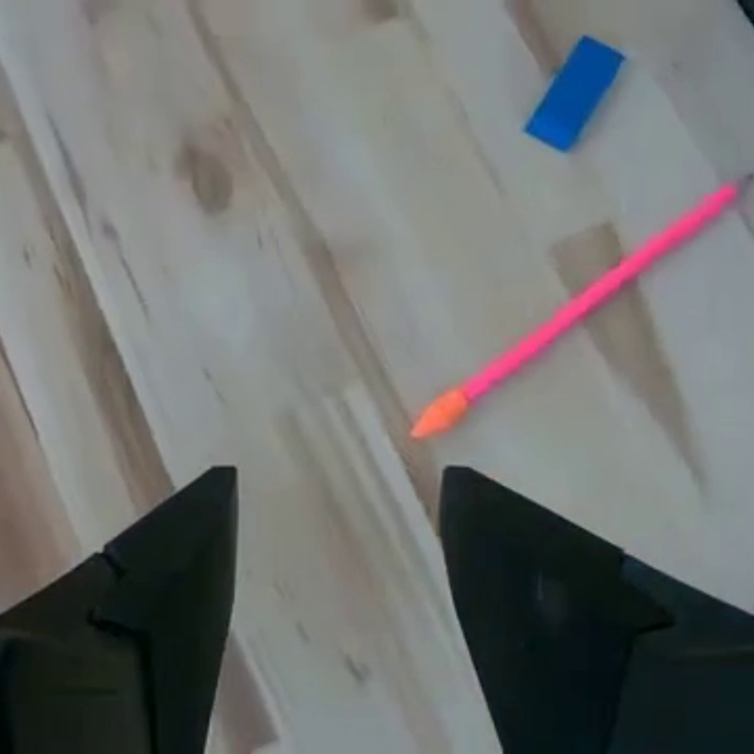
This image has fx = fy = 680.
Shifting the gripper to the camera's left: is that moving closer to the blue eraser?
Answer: no
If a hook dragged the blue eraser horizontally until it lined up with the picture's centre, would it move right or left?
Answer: left
